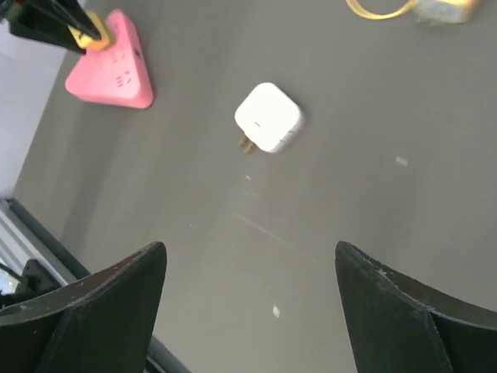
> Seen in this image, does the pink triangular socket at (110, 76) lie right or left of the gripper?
left
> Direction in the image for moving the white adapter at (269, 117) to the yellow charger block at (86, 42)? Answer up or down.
up
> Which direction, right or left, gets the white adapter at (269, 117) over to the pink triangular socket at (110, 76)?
left
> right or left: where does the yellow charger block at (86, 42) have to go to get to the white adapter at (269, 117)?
right
